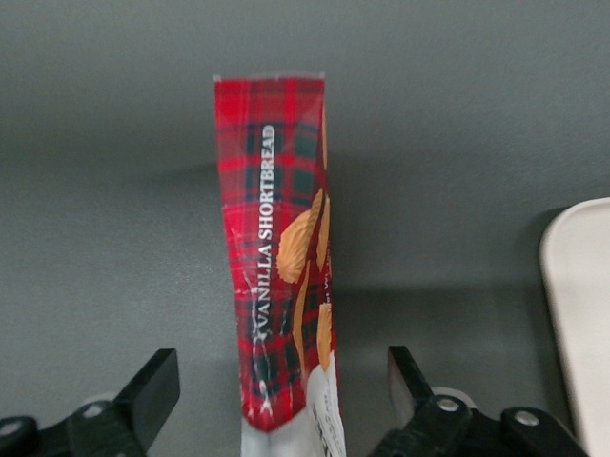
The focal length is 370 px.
[INFO] the spot at (x=518, y=168) depth from viewpoint: 9 inches
[INFO] farther from viewpoint the spot at (x=441, y=238) vs the spot at (x=236, y=195): The spot at (x=441, y=238)
[INFO] excess range of the spot at (x=579, y=265) relative to the spot at (x=321, y=240): 3 inches
[INFO] est. distance the spot at (x=518, y=168) to the spot at (x=554, y=284): 3 inches
